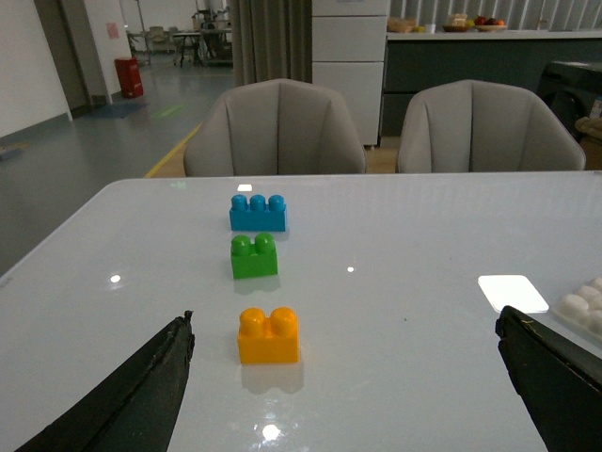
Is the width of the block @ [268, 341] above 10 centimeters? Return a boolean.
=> false
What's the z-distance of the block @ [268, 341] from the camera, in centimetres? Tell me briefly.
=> The camera is 38 centimeters from the block @ [268, 341].
